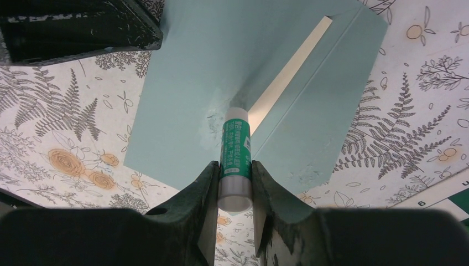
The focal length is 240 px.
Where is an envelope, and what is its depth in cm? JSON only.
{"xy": [233, 41], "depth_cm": 16.2}
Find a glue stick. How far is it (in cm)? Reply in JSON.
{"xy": [235, 188], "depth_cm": 12.4}
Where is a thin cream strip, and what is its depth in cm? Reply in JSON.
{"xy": [262, 105], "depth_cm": 18.6}
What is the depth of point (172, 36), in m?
0.165
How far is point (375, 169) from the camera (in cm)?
20.7
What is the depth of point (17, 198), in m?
0.317
